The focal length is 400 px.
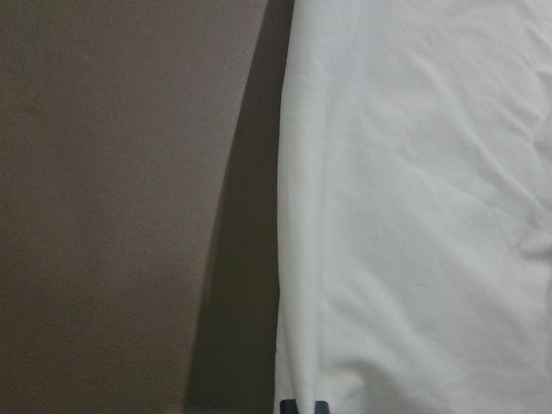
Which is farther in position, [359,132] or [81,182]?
[359,132]

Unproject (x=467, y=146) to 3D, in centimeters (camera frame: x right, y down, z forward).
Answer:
(12.3, -4.1, 25.8)

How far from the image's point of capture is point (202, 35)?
187mm

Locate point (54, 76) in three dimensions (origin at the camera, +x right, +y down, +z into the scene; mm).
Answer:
(-85, -51, 153)

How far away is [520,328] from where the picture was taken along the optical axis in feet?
0.86

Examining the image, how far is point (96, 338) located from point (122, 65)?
0.357 ft

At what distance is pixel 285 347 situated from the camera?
0.15 m

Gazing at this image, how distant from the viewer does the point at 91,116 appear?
0.16 m

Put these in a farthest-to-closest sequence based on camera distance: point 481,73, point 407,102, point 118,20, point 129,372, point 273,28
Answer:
point 481,73, point 407,102, point 273,28, point 118,20, point 129,372

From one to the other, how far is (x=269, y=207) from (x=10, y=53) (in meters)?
0.12

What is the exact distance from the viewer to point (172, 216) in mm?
166

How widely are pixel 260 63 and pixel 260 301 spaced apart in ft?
0.38

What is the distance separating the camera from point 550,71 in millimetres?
343

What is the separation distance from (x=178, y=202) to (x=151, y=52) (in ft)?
0.22

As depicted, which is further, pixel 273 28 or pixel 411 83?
pixel 411 83

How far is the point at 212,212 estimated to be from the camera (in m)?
0.17

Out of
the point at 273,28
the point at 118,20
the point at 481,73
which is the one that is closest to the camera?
the point at 118,20

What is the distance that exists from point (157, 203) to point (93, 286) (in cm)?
3.9

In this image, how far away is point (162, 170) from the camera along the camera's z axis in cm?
16.7

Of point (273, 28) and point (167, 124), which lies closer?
point (167, 124)

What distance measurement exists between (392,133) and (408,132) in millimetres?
14

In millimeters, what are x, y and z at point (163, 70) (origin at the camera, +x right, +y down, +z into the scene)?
(-49, -60, 174)

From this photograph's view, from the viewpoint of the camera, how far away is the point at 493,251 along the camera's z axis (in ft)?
0.84
